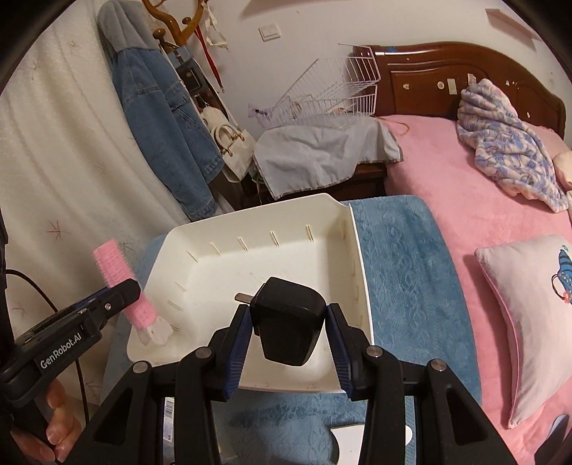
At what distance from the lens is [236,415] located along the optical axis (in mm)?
222

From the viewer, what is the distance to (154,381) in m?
0.060

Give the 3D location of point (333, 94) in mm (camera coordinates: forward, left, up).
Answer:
(874, -221, 784)

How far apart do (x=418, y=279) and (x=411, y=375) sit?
0.240 meters

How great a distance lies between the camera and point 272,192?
788mm

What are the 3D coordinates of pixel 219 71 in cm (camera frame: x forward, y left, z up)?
(76.2, 33.6, 87.4)

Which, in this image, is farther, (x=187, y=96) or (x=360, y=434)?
(x=187, y=96)

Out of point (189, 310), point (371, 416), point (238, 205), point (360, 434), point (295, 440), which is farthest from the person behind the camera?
point (238, 205)

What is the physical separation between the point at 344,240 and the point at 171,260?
0.297m

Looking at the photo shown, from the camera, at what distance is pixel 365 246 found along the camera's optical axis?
12.88 inches

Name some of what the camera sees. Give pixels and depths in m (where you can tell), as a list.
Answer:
- pillow [529, 314]
- black plug adapter [286, 321]: 0.109 m
- blue blanket [404, 257]: 0.294 m
- pink bed [447, 179]: 0.518 m

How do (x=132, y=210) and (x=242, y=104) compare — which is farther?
(x=242, y=104)

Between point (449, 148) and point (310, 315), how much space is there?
0.877m

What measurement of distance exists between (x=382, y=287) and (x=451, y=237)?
296 mm

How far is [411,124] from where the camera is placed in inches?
28.67

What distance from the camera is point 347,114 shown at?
772 mm

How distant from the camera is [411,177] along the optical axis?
0.563 metres

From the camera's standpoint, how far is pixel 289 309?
105 mm
